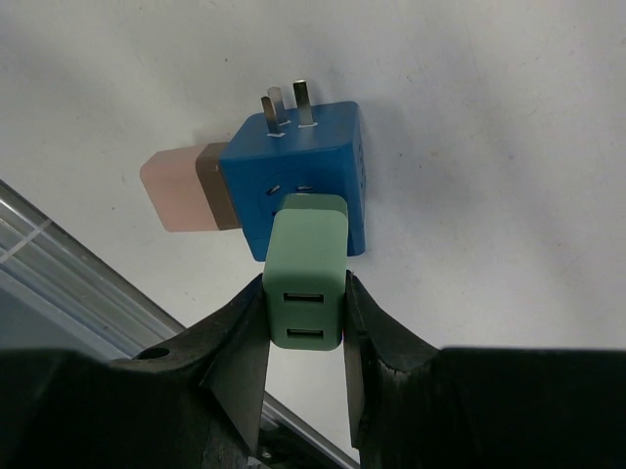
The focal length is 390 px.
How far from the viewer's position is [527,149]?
0.204 meters

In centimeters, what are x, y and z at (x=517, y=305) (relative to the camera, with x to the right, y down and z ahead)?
(14.1, 5.2, 27.3)

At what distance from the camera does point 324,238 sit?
136mm

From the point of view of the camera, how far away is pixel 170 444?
5.1cm

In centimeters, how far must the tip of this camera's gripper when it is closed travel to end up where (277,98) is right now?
8.8

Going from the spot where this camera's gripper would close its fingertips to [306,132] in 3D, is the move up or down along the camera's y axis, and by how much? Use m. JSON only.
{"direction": "up", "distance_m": 0.063}

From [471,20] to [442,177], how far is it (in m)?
0.080

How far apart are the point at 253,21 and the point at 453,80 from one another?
0.330 ft

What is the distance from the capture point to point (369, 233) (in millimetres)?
249

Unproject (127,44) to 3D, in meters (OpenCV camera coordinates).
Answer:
(-0.099, -0.096, 0.194)

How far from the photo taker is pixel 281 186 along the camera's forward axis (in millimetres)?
166

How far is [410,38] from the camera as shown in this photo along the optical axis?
0.179 m

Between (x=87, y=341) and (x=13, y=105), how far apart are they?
0.228 m

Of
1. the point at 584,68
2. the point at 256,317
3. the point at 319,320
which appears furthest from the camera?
the point at 584,68

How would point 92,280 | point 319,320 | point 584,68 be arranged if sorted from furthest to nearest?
point 92,280, point 584,68, point 319,320

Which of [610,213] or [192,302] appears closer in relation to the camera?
[610,213]

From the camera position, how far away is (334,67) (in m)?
0.191

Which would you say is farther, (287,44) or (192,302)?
(192,302)

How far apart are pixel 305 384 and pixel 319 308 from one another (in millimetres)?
262

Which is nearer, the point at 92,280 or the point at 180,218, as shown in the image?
the point at 180,218

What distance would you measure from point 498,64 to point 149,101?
0.598ft

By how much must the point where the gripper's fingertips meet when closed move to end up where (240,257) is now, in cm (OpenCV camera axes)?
(-5.2, -0.1, 12.6)

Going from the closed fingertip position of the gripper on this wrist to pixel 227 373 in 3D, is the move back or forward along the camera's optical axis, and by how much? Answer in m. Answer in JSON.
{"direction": "back", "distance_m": 0.082}

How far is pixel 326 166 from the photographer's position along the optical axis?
6.27 inches

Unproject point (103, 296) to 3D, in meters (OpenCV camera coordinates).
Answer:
(-0.182, 0.054, 0.319)

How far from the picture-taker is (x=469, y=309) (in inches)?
11.05
